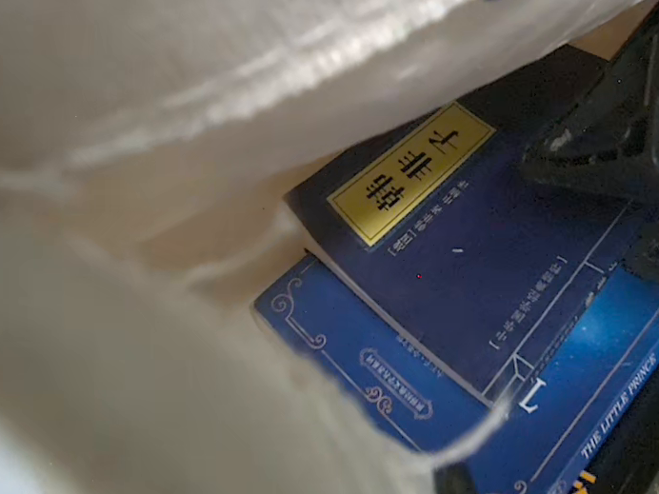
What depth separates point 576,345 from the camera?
22.8cm

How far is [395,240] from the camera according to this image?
27.1 centimetres

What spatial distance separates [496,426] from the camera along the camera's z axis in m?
0.221

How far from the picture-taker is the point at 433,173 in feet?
0.934

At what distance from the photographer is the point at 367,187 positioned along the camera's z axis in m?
0.291

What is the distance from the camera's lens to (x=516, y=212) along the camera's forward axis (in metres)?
0.263

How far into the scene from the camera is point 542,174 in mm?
224

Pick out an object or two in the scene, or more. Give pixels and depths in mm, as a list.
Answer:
- yellow label (413, 174): 287 mm

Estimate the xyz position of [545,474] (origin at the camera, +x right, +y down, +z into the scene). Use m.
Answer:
(0.070, 0.066, 0.209)

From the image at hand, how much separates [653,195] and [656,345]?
64 millimetres

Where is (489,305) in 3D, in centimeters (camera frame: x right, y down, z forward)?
(6.2, 2.0, 24.5)

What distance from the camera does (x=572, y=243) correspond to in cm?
24.9
